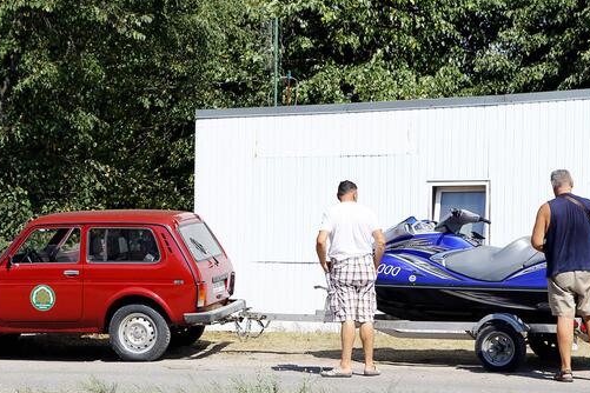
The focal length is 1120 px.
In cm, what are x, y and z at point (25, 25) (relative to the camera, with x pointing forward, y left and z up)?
(1809, 439, 279)

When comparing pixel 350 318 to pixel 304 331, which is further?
pixel 304 331

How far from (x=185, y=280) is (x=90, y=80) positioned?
6830mm

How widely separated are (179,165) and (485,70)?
24.7 ft

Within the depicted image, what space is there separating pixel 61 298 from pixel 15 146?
5814 millimetres

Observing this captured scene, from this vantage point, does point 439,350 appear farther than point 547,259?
Yes

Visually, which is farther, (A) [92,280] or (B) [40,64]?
(B) [40,64]

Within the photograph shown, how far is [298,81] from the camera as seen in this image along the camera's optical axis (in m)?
26.0

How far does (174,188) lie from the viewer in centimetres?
2463

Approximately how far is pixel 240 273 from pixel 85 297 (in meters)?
4.27

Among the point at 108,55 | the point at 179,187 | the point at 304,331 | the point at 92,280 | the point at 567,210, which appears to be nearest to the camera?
the point at 567,210

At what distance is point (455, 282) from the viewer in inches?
475

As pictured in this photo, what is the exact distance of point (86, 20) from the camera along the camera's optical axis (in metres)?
18.5

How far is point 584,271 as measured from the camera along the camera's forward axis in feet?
35.2

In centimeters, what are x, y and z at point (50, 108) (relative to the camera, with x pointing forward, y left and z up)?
(1848, 407, 146)

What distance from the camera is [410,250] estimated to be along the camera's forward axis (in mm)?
12595

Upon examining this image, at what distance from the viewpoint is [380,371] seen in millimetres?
11827

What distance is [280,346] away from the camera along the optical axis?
48.2 feet

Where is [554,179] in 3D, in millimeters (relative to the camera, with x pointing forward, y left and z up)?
(10915, -2515, 165)

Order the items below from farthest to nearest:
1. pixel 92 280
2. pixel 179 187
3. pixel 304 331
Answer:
pixel 179 187
pixel 304 331
pixel 92 280

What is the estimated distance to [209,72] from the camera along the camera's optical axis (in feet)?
73.1

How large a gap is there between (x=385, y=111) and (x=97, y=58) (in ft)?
19.3

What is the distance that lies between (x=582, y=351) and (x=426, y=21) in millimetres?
14416
